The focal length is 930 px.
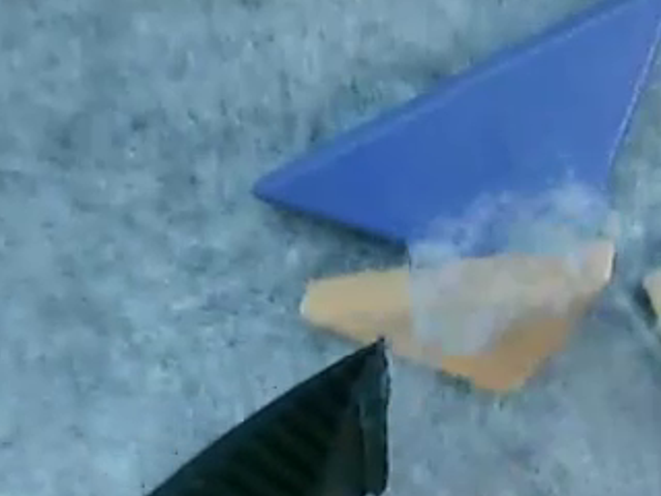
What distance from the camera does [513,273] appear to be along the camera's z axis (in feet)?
0.422

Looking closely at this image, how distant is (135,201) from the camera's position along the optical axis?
0.145 m

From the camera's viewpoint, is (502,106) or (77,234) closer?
(502,106)

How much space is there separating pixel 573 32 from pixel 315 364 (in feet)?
0.209

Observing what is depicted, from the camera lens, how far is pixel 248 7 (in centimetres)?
13.5

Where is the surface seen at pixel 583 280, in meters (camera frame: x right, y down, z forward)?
(0.035, 0.005, 0.128)

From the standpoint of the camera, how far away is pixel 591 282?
5.07 inches

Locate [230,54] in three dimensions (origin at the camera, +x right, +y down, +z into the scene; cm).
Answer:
(-1.4, -2.8, 13.7)

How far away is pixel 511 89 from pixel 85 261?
0.070m

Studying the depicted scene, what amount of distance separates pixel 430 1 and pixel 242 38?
2.8 centimetres

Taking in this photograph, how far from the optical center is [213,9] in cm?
13.5

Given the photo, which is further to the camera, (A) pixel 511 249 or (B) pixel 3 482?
(B) pixel 3 482

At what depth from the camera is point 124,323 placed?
15.0 centimetres

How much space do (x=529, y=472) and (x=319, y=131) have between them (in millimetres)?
62

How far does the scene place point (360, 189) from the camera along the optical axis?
12.9cm

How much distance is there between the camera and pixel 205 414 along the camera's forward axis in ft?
0.499

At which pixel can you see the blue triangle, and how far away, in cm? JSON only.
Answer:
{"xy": [484, 120], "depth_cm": 12.4}
